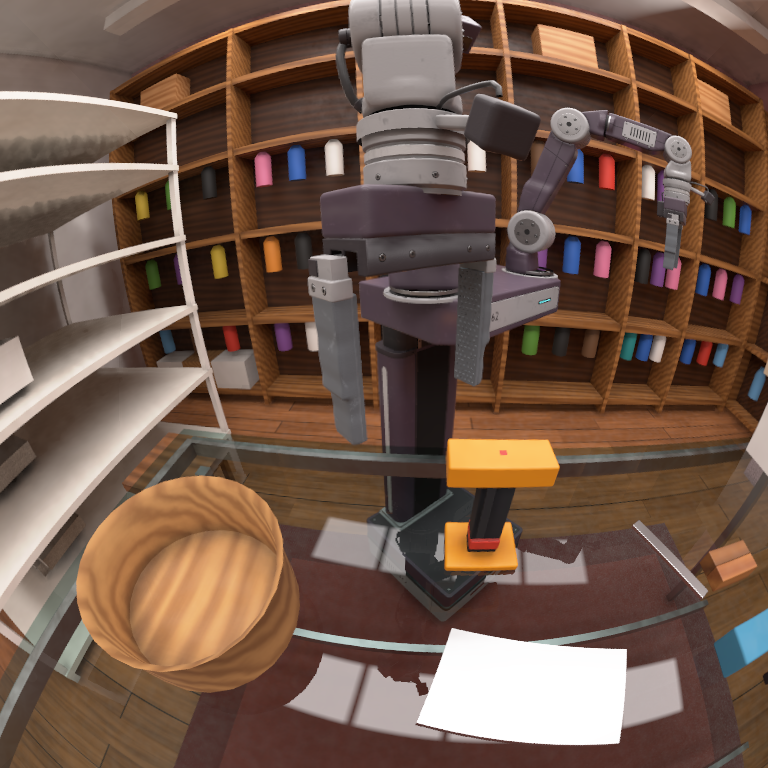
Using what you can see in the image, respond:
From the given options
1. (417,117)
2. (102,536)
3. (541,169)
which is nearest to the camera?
(417,117)

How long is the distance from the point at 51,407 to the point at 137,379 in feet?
2.282

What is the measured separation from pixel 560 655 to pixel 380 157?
0.478 meters

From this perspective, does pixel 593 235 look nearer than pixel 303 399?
Yes

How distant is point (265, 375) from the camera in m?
2.278

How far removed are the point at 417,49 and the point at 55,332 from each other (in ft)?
9.190

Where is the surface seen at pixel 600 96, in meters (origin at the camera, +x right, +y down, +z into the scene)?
(1.368, -1.817, 1.260)

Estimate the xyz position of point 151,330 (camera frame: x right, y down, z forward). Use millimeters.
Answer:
(-1047, -241, 1260)

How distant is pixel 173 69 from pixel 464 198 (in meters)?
2.867

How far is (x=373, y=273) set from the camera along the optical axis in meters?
0.165

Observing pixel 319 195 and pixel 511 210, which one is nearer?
pixel 511 210

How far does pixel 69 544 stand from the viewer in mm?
967

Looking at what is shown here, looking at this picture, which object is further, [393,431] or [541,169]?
[393,431]

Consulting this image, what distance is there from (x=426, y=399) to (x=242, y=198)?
1751 millimetres

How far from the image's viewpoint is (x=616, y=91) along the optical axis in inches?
46.13

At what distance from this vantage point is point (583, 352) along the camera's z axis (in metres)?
1.942

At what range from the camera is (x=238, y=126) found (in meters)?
1.518

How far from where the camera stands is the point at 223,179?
6.032ft

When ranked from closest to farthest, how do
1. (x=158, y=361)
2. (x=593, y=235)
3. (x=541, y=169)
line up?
(x=541, y=169) < (x=593, y=235) < (x=158, y=361)

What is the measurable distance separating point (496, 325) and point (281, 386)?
2.011 m

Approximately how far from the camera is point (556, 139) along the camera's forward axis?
1.804ft

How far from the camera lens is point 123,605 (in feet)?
0.923

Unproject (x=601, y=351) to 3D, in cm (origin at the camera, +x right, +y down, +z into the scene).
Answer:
(152.9, -22.8, 203.1)
